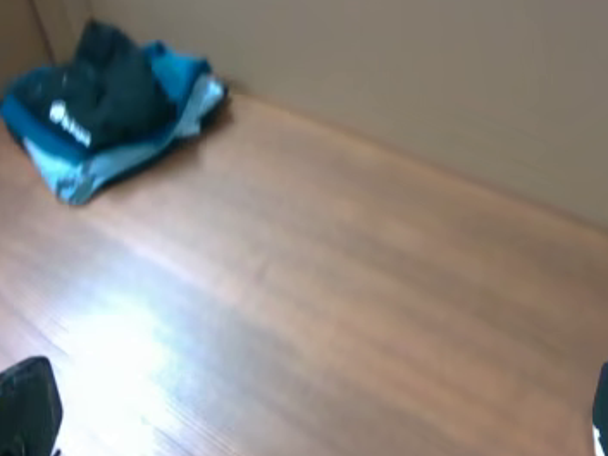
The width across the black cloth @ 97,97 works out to 17.3 centimetres.
